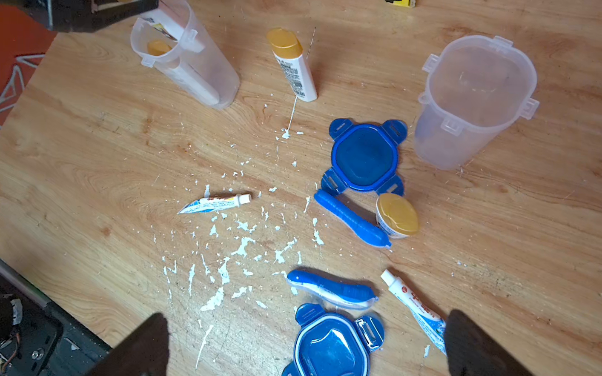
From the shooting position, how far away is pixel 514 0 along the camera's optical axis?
1.202 ft

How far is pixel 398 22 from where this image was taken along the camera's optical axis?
40.3 cm

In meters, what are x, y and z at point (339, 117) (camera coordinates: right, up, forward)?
(0.055, 0.095, 0.398)

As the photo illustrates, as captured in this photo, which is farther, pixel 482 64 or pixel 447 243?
pixel 447 243

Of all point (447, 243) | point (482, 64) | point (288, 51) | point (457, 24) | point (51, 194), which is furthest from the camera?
point (51, 194)

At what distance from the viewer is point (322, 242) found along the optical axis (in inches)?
14.61

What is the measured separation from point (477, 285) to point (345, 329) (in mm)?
153

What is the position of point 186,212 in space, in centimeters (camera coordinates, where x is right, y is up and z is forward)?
(-15.9, -2.9, 40.5)

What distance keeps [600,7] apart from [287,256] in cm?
49.7

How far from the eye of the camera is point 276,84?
0.433 metres

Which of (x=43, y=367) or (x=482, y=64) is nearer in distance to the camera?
(x=482, y=64)

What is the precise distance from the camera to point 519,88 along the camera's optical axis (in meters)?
0.226

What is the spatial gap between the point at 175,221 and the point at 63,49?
1.473 feet

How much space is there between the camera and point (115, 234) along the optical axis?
1.476 ft

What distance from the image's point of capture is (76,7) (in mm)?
238

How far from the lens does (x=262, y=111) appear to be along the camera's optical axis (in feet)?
1.412

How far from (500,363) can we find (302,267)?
1.004 ft
